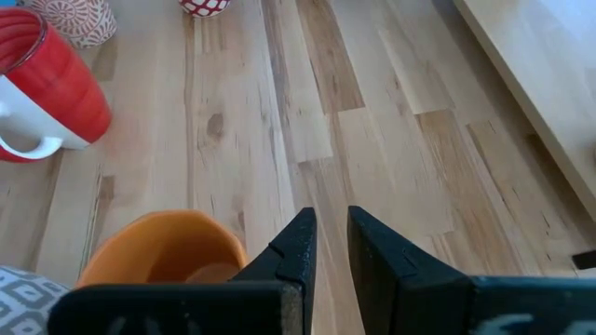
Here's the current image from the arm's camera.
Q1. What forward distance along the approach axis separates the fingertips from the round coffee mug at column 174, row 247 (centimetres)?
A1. Around 6.9 centimetres forward.

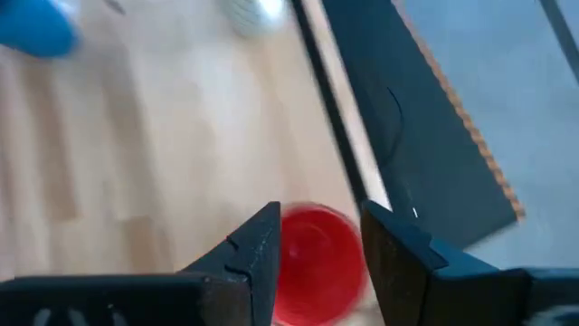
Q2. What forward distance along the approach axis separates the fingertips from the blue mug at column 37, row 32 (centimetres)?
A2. Around 25.7 centimetres forward.

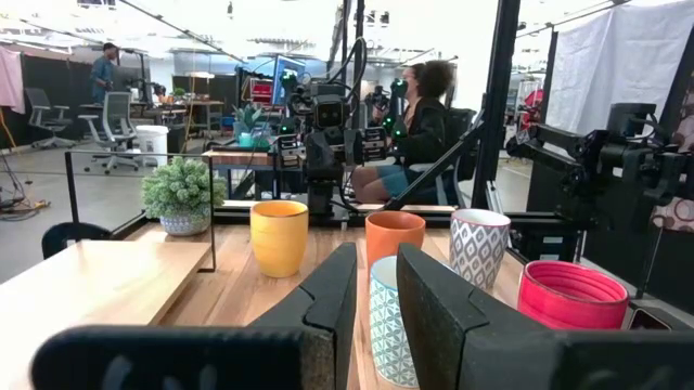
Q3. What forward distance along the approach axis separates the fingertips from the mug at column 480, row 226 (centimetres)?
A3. Around 35.6 centimetres forward.

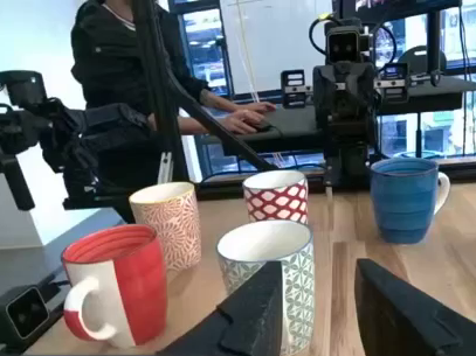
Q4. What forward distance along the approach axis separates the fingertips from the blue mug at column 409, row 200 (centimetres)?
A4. Around 35.5 centimetres forward.

